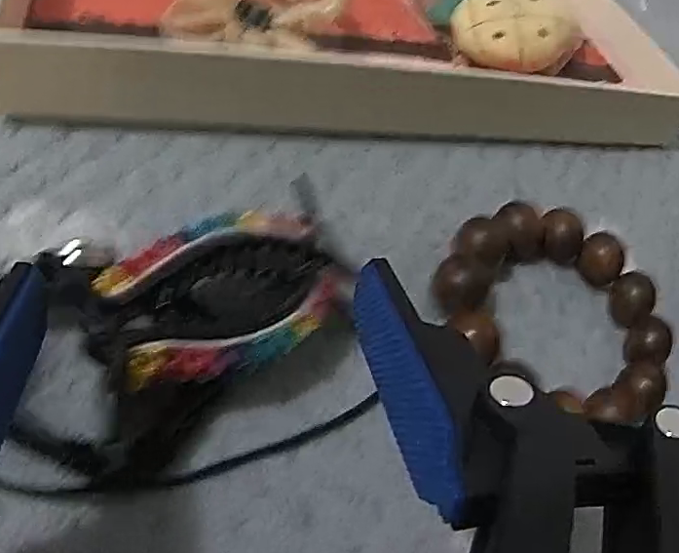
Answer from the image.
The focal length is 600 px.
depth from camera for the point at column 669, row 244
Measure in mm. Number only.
247

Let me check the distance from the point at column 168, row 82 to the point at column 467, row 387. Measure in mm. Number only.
143

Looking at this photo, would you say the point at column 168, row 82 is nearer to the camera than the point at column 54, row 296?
no

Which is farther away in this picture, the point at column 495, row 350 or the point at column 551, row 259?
point at column 551, row 259

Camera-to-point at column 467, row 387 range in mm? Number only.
90

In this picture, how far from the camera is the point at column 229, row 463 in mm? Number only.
142

